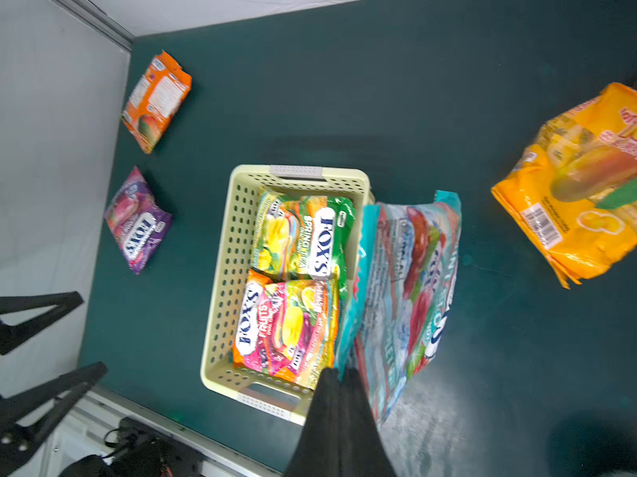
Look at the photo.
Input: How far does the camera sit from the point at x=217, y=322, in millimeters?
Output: 403 mm
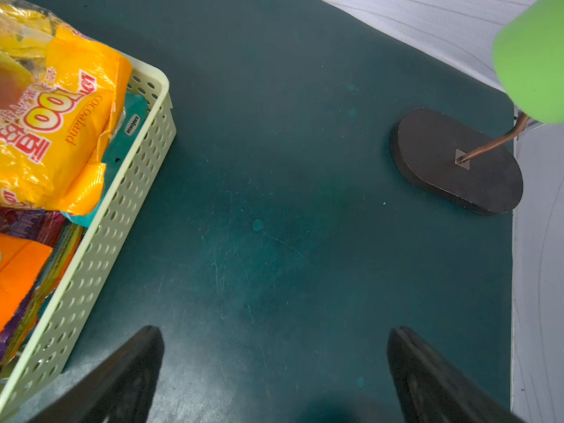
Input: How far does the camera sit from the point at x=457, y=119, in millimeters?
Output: 431 mm
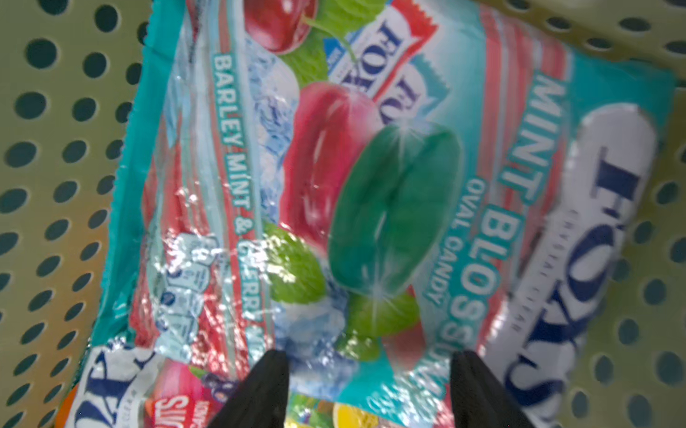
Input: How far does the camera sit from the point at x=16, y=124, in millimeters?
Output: 91 mm
